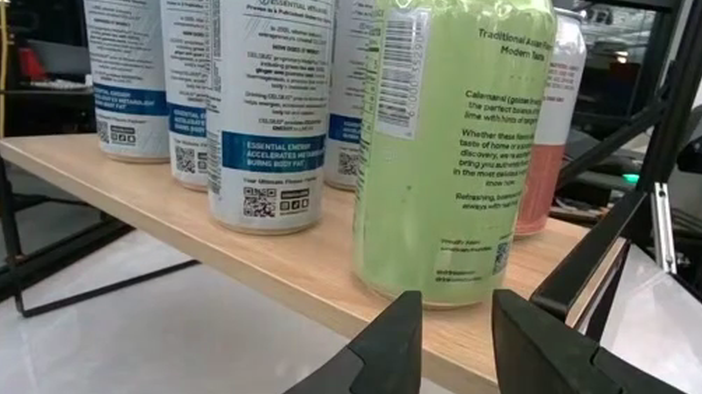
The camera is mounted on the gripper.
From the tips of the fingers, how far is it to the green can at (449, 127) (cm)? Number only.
6
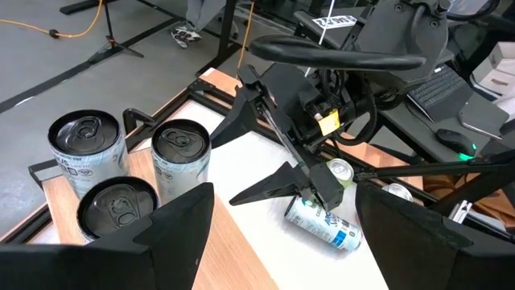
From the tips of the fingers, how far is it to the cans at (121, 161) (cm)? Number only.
19
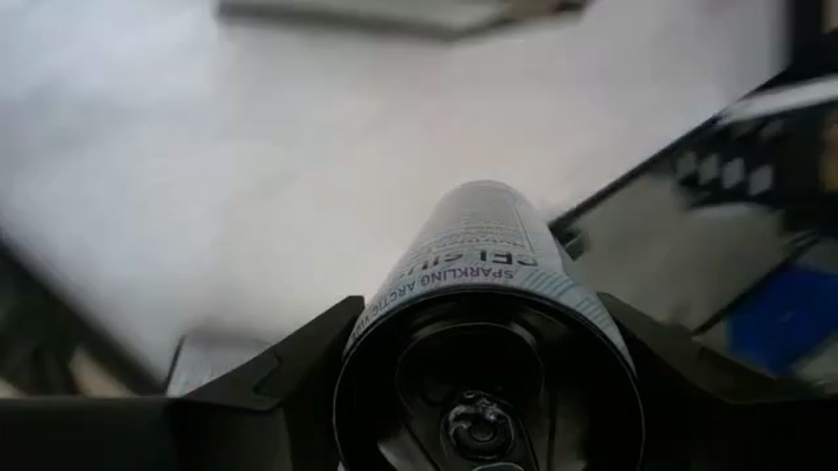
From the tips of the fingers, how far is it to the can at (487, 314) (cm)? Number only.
4
